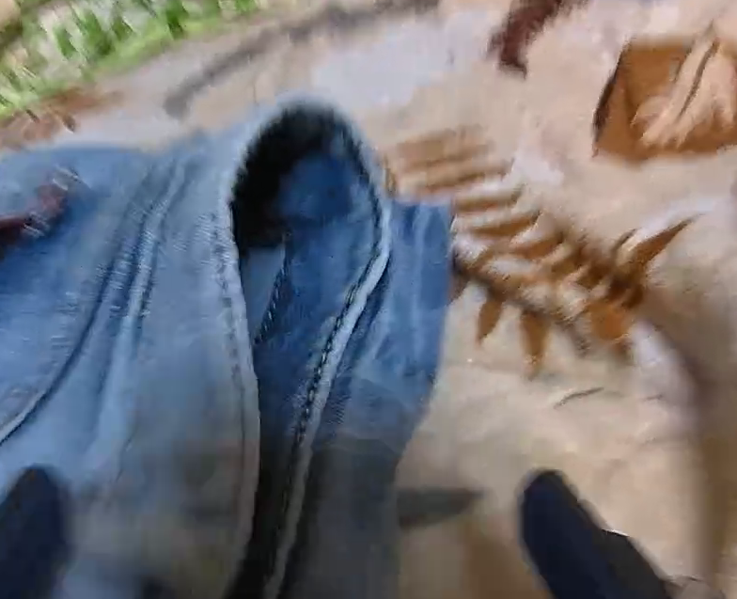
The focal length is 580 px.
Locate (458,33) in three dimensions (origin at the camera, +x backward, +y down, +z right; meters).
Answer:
(-0.331, -0.164, 0.060)

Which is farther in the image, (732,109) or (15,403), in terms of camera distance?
(732,109)

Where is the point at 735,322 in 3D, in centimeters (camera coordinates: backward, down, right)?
(-13.0, 0.6, 9.8)

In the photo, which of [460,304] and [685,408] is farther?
[460,304]

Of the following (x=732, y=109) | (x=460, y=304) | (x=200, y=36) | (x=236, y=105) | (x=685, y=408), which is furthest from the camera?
(x=200, y=36)

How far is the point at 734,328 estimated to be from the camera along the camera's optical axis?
5.14 inches

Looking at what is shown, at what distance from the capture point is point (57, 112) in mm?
389

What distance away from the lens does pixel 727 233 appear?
0.158 meters

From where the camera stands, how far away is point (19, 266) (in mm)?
153

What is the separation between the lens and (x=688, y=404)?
0.158 m

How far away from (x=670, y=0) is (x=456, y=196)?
25.2 cm

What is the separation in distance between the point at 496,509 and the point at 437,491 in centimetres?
1.9

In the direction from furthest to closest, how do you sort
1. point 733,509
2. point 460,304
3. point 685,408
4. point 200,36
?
1. point 200,36
2. point 460,304
3. point 685,408
4. point 733,509

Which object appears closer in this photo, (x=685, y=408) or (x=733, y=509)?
(x=733, y=509)

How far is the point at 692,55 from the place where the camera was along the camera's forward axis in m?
0.276

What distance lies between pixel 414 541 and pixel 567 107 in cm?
21.6

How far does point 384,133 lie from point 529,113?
0.074 m

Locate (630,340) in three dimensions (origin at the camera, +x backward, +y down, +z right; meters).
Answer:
(-0.174, 0.013, 0.085)

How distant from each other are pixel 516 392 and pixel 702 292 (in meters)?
0.066

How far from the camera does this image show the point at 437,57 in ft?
1.047

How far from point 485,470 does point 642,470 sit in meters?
0.048

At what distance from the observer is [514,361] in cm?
18.5

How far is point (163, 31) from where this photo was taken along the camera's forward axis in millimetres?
430
